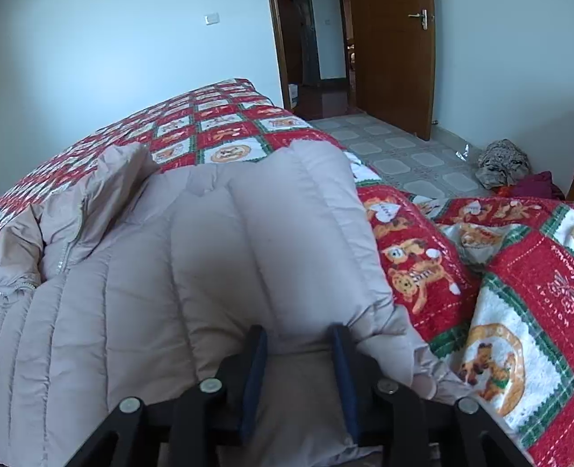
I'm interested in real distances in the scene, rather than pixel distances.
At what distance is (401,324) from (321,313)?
3.1 cm

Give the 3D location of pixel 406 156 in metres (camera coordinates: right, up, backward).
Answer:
(0.646, 0.434, -1.346)

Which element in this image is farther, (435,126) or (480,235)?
(435,126)

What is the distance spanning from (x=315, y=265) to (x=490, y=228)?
0.15m

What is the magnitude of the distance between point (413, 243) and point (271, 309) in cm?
9.7

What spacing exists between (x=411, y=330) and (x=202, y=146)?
315 mm

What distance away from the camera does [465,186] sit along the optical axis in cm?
105.9

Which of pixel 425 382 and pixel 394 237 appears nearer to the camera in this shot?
pixel 425 382

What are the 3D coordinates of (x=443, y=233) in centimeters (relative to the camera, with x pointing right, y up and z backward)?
(10.7, 0.2, -16.6)

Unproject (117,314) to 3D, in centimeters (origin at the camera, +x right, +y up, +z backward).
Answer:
(-7.8, -3.5, -10.3)

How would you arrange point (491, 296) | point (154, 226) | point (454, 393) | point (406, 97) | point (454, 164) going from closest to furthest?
point (454, 393)
point (491, 296)
point (154, 226)
point (454, 164)
point (406, 97)

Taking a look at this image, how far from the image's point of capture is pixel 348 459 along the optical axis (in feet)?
0.20

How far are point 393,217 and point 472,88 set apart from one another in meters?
1.68

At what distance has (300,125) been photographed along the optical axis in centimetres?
33.1

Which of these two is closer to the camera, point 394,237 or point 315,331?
point 315,331

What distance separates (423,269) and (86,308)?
0.18 metres

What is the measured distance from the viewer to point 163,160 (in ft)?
1.04

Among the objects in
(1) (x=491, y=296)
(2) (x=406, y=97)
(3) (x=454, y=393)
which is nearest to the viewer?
(3) (x=454, y=393)

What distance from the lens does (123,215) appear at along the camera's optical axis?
0.577 ft

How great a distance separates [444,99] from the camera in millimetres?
1420

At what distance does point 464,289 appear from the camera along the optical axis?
0.12 metres

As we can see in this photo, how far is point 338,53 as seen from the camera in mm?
3101

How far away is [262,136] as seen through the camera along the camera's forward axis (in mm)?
311
